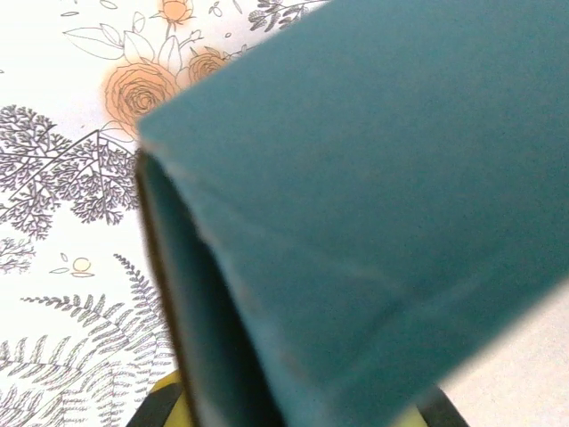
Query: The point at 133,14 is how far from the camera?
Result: 17.9cm.
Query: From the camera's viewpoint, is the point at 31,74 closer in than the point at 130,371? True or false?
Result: True.
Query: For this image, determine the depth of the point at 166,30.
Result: 18.8cm.
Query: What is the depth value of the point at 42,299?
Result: 16.6cm.
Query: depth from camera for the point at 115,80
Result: 17.7cm.
